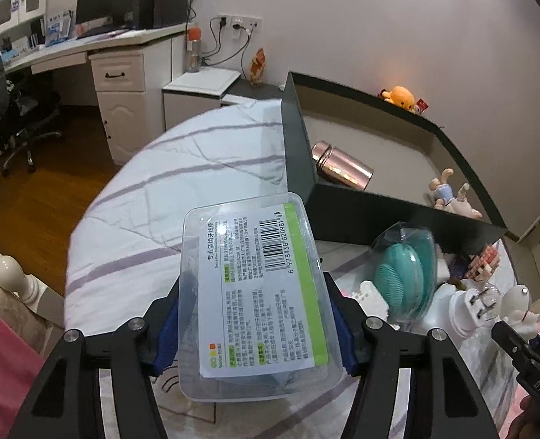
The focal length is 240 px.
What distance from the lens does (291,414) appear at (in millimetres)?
97

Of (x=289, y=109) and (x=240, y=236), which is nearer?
(x=240, y=236)

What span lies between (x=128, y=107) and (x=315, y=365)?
1.151m

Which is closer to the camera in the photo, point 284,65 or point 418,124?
point 418,124

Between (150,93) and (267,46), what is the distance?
68.1 cm

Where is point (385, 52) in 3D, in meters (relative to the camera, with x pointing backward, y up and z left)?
(-0.950, 0.910, -0.662)

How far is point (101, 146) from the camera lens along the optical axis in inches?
46.58

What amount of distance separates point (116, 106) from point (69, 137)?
0.825m

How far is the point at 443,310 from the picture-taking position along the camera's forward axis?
0.125m

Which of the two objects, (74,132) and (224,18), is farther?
(74,132)

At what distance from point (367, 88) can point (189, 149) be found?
1330 mm

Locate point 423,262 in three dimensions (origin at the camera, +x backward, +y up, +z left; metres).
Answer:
(-0.134, -0.029, -0.105)

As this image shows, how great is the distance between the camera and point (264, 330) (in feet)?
0.242

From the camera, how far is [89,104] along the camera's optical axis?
135.3 centimetres

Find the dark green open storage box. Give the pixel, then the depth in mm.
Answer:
(373, 209), 149 mm

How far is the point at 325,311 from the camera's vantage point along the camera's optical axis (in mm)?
77

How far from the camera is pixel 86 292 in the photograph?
11.0cm

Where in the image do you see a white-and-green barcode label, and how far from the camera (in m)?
[254, 293], 0.082 m

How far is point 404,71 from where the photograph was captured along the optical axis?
100.2 centimetres
